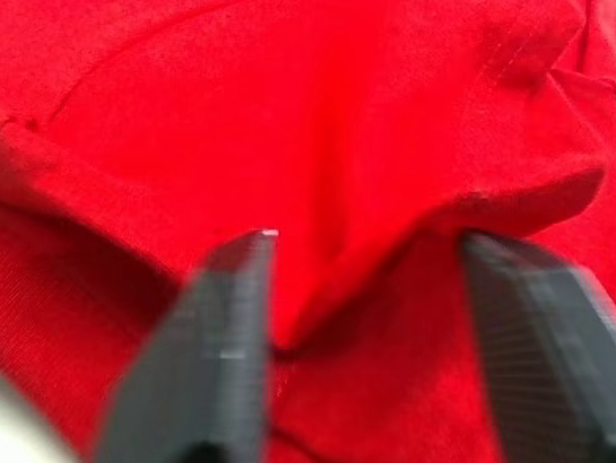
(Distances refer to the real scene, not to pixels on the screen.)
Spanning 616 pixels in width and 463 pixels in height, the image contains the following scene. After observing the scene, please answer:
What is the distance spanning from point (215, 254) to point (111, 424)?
0.025 meters

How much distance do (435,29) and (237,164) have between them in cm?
5.3

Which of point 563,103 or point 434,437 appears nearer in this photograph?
point 434,437

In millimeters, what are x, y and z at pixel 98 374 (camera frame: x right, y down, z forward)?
(-31, 21, 94)

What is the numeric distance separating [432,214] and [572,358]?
30mm

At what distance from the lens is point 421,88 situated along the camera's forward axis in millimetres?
123

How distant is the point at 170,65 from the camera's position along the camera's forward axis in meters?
0.118

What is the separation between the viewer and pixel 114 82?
0.113 meters

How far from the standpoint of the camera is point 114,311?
9.8cm

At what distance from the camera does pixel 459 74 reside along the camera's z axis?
12.6 cm

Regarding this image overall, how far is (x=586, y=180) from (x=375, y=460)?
0.181 feet

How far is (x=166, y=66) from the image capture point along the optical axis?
0.385 ft

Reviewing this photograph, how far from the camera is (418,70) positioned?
125mm

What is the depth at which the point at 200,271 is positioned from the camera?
0.079m

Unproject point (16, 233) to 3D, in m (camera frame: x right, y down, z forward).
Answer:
(-0.047, 0.000, 0.098)

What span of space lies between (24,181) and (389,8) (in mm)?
85

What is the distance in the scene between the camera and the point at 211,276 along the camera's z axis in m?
0.078

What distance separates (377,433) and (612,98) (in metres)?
0.106

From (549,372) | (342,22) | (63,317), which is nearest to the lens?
(549,372)

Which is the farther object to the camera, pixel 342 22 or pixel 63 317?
pixel 342 22

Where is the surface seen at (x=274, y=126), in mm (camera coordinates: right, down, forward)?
(-6, -20, 120)

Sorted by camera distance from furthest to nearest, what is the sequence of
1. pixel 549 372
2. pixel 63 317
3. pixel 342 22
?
1. pixel 342 22
2. pixel 63 317
3. pixel 549 372

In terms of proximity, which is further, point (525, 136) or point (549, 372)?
point (525, 136)
